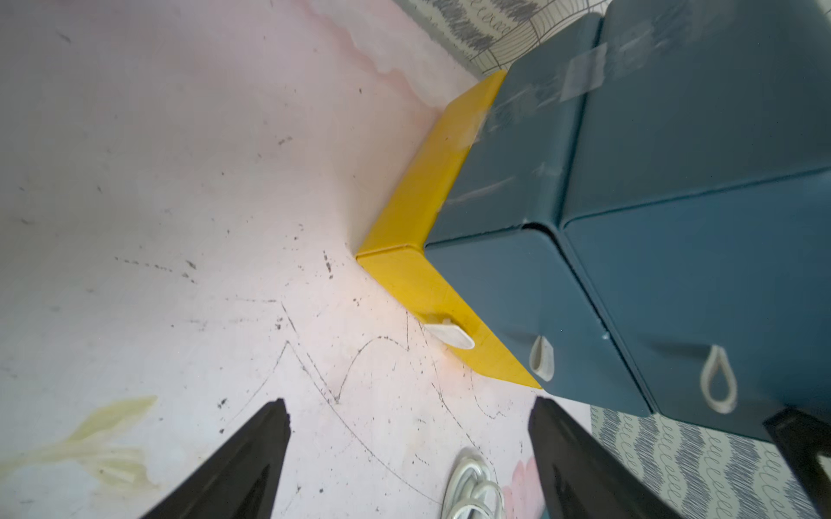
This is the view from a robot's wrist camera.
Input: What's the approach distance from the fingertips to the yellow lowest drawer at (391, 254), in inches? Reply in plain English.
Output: The approach depth from the fingertips to the yellow lowest drawer at (391, 254) is about 4.2in.
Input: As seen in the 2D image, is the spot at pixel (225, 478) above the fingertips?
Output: No.
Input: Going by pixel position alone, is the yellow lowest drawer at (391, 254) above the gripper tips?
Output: Yes.
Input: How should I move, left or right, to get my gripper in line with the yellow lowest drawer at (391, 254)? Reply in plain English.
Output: Relative to the gripper, the yellow lowest drawer at (391, 254) is on the left.
